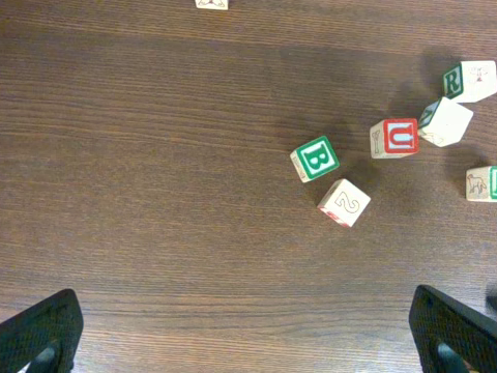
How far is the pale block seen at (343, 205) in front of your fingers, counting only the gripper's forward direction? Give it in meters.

0.18 meters

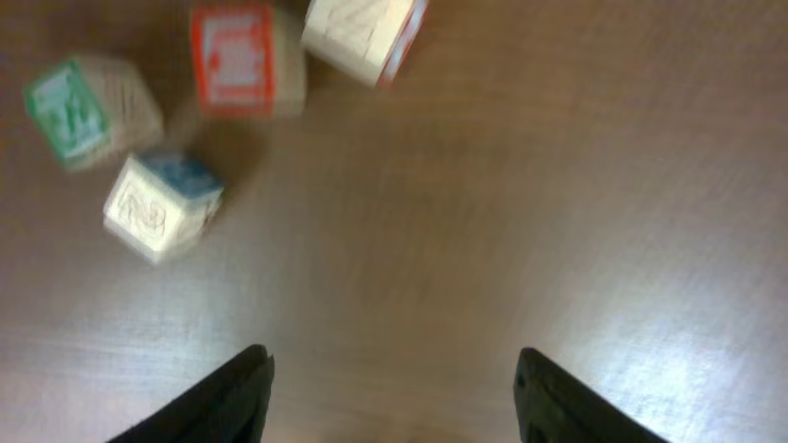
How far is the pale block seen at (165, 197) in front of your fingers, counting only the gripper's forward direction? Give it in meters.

0.08 meters

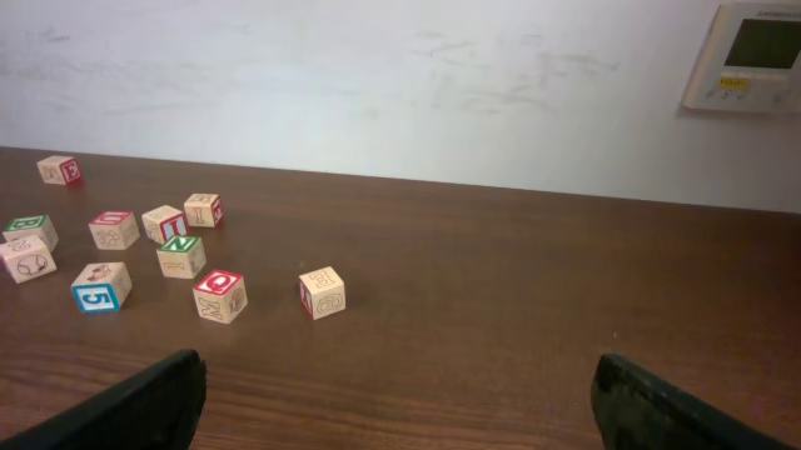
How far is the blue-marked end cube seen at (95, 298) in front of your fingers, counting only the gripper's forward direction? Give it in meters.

0.21 meters

